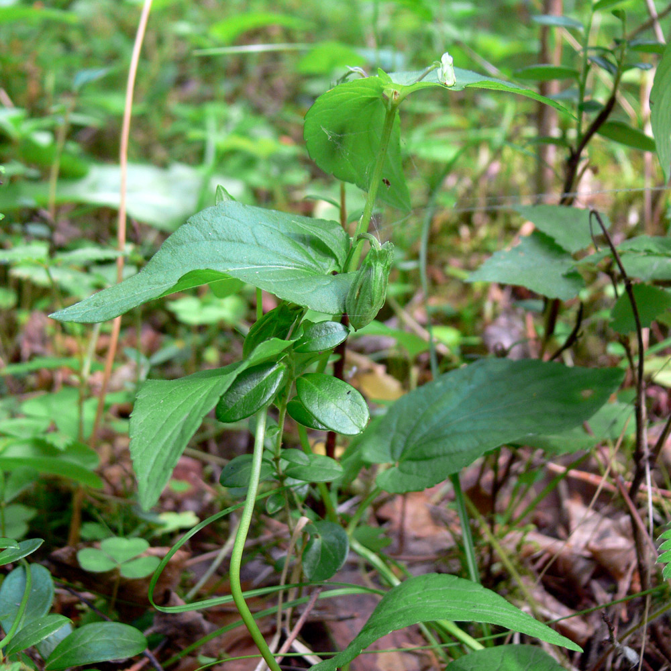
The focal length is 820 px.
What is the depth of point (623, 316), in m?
0.153
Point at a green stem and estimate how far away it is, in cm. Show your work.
Location: (373, 183)
Opposite edges: (350, 272), (394, 101)
Span in the image = √((394 − 350)² + (272 − 101)²) = 177 px
Actual span ≈ 2.7 cm
Depth = focal length × actual span ÷ span in the image = 820 × 2.7 ÷ 177 = 12.5 cm
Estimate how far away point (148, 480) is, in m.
0.099
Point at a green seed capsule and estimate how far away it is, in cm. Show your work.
Location: (370, 286)
Opposite edges: (354, 329), (385, 242)
Span in the image = √((385 − 354)² + (329 − 242)²) = 92 px
Actual span ≈ 1.3 cm
Depth = focal length × actual span ÷ span in the image = 820 × 1.3 ÷ 92 = 11.6 cm
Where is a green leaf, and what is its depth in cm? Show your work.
Location: (241, 257)
Opposite edges: (54, 314), (346, 244)
Span in the image = √((346 − 54)² + (314 − 244)²) = 300 px
Actual span ≈ 4.3 cm
Depth = focal length × actual span ÷ span in the image = 820 × 4.3 ÷ 300 = 11.8 cm
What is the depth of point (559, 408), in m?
0.149
